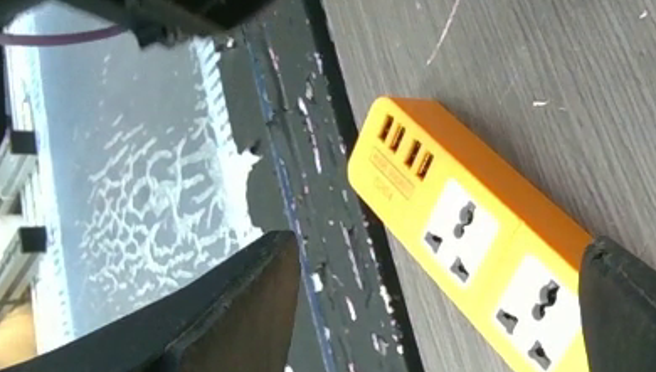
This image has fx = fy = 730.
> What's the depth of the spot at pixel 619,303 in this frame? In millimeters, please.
109 mm.
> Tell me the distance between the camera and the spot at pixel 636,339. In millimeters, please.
99 mm.
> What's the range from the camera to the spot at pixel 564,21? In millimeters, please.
282 mm.
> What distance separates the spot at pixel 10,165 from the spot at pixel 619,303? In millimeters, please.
872 mm.
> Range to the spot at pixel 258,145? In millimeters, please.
474 mm.
